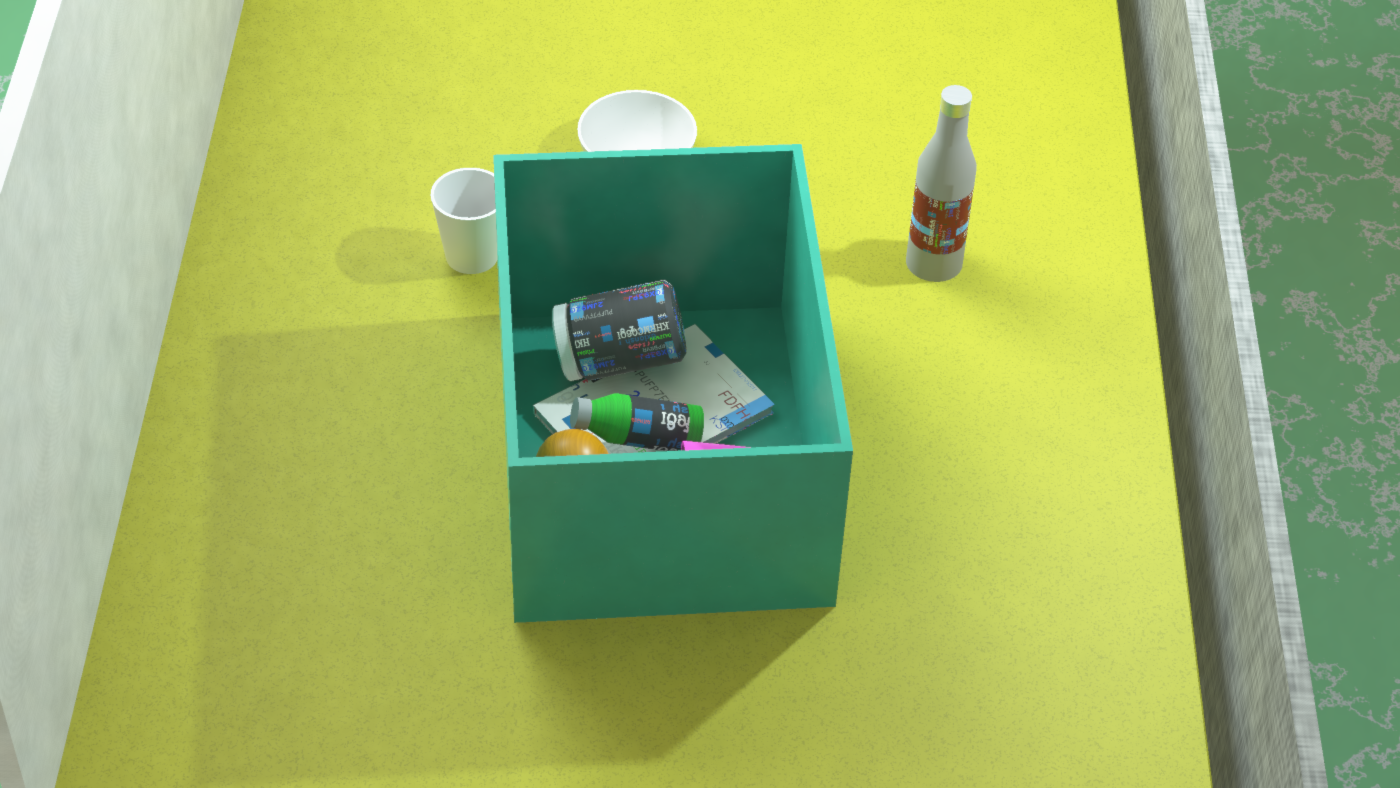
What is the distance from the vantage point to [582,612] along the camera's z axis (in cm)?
239.3

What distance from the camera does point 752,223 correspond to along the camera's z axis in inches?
101.91

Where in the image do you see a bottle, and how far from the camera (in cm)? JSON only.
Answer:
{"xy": [943, 193], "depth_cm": 262.5}

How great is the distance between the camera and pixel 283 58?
2.929 m

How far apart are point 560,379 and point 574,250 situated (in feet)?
0.427

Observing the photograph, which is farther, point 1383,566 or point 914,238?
point 1383,566

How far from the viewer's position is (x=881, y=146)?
2.858 meters

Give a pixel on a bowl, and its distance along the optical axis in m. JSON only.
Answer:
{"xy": [636, 123], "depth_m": 2.847}

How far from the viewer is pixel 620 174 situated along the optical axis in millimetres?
2524

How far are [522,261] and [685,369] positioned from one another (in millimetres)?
196

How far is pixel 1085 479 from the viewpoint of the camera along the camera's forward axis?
8.322ft

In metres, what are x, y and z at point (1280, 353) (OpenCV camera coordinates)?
(0.819, -0.057, 3.657)

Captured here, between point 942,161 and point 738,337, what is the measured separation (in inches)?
10.76

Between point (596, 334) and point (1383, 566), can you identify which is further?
point (1383, 566)

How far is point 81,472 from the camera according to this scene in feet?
7.566

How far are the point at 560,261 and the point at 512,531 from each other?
39.9 cm

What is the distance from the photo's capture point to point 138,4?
2450mm

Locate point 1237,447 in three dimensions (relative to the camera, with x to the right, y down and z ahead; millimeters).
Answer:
(503, 50, 2423)

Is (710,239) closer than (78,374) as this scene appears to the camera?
No
